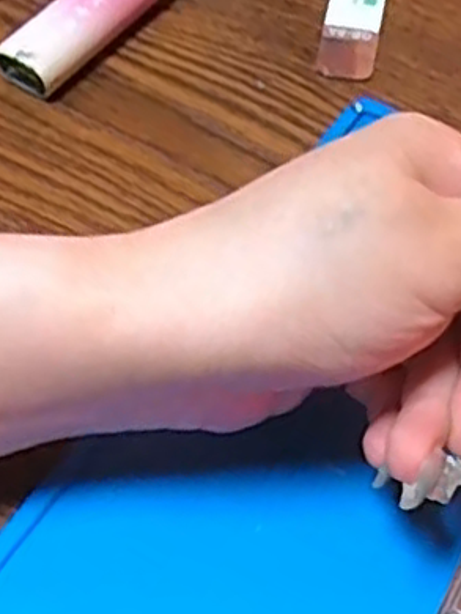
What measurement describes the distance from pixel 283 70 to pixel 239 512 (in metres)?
0.174

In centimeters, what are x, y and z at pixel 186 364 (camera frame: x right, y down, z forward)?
(-0.9, 1.2, 19.0)

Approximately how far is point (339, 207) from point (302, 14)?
0.192m

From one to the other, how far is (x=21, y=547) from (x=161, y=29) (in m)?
0.207

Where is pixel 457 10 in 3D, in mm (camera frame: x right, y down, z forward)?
(86, -111, 367)

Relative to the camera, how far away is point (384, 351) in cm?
19.5

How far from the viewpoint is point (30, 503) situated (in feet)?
0.789

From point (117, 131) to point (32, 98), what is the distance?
1.37 inches

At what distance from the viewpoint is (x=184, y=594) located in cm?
23.0

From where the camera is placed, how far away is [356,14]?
0.363m

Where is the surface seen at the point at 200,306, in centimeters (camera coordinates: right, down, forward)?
(-0.6, 0.0, 18.8)

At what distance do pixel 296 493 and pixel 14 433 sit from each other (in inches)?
2.90

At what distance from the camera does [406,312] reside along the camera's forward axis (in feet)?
0.630

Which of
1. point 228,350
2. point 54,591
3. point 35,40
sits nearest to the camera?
point 228,350

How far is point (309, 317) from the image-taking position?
0.615 ft

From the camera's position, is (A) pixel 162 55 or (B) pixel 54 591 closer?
(B) pixel 54 591

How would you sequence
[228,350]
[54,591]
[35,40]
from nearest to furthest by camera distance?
1. [228,350]
2. [54,591]
3. [35,40]

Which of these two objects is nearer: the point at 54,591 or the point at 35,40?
the point at 54,591

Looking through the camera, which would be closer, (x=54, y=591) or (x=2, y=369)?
(x=2, y=369)

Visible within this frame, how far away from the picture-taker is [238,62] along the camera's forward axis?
0.348 metres

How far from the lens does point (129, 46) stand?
35.4 centimetres

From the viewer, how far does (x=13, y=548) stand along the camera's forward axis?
23.4 cm
